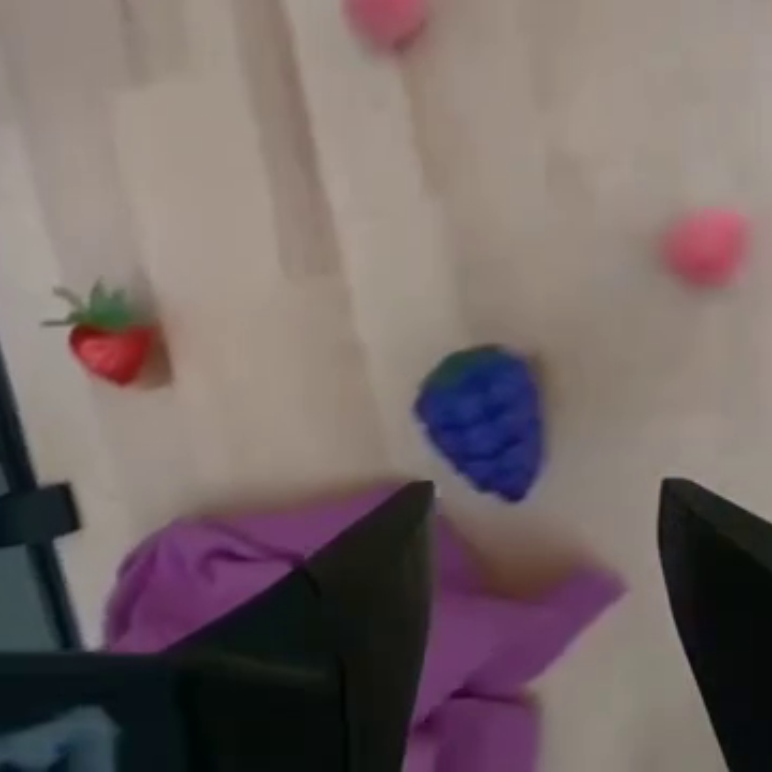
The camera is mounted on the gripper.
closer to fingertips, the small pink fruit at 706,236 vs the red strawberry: small pink fruit
